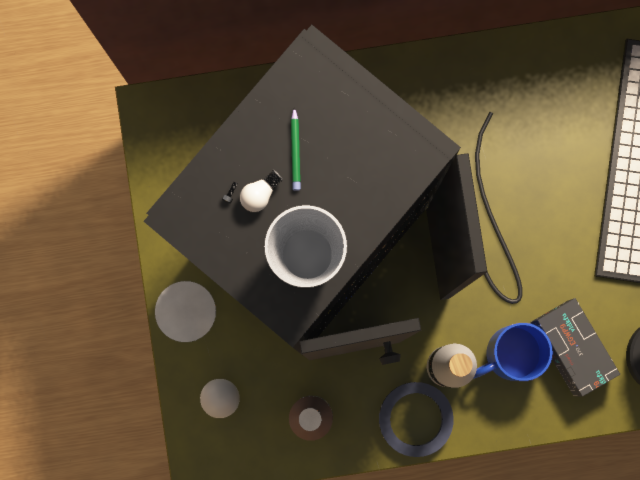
The actual distance between the ball at (219, 398) and the pen at (295, 151) is close to 1.9 ft.
Comparing the point at (393, 132) with the ball at (219, 398), the object at greater depth is the ball at (219, 398).
Taking depth into account, the point at (115, 374) and the point at (602, 79) are 3.8 ft apart.
From where the picture was taken, the pen at (295, 151) is about 5.2 ft away.
The depth of the point at (546, 356) is 6.6 ft.
The vector from the point at (393, 132) to the point at (546, 356) has a length of 1.8 ft.
The distance from the camera to the point at (116, 427) is 9.1 ft.
Looking through the camera, the point at (499, 375) is about 6.8 ft away.
